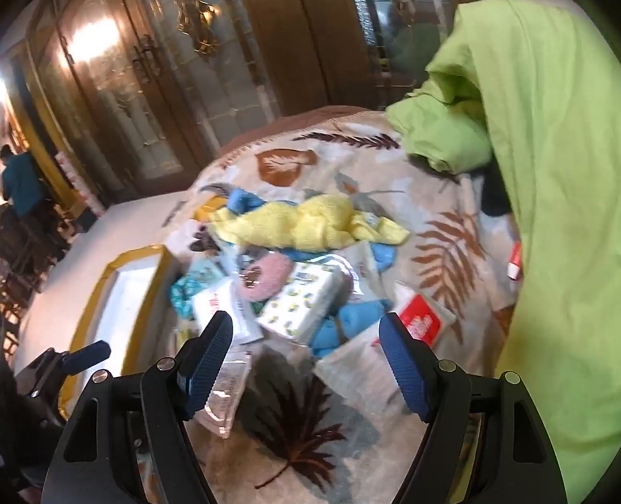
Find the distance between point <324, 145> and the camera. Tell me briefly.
45.8 cm from the camera.
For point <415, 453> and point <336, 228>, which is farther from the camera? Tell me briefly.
Looks like point <336, 228>.
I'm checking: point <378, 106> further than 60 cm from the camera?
Yes
